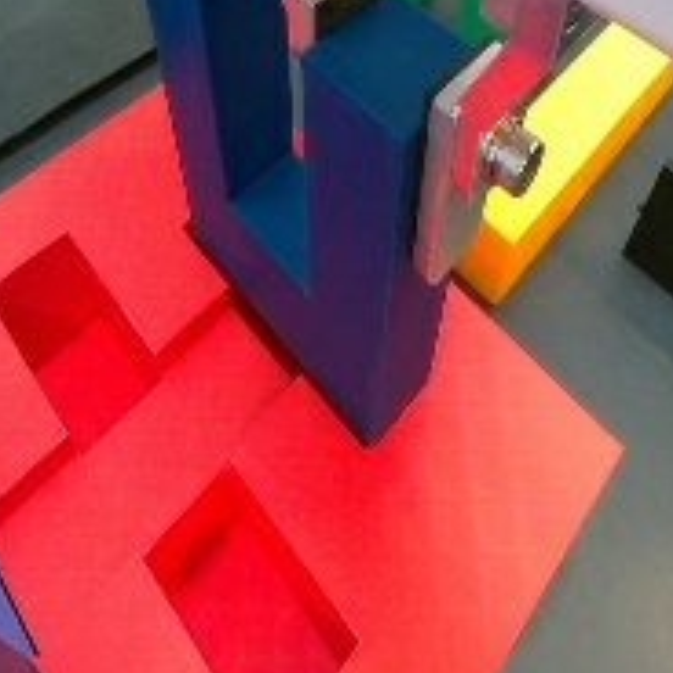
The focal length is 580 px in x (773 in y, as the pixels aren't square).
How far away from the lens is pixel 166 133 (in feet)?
0.842

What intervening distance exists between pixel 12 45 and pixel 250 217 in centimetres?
21.7

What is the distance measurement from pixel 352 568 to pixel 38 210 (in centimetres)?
16.8

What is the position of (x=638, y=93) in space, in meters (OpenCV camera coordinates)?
(0.165, -0.100, 0.303)

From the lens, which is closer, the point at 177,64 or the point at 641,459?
the point at 177,64

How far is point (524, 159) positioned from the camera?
10.9 centimetres

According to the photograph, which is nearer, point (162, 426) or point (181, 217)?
point (162, 426)

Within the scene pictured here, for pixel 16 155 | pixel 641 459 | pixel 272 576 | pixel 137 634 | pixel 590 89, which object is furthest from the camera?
pixel 16 155

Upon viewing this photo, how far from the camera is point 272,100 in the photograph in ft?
0.611

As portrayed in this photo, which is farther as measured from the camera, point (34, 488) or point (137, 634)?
point (34, 488)

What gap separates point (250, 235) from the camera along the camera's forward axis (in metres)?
0.190

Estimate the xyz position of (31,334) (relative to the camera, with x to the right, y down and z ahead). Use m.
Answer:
(-0.128, -0.001, 0.241)

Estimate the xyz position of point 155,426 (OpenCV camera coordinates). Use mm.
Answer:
(-64, 24, 206)

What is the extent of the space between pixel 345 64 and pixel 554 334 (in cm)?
19.3

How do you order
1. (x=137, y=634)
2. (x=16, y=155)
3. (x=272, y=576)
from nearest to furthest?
(x=137, y=634) → (x=272, y=576) → (x=16, y=155)

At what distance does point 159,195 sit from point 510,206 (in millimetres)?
157

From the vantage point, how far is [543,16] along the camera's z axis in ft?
0.303

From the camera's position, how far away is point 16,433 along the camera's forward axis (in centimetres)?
19.3

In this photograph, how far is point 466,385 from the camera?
203mm

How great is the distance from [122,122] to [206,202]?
3.17 inches

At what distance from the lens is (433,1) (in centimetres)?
40.1

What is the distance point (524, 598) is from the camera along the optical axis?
172 millimetres

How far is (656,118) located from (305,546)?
31.1cm
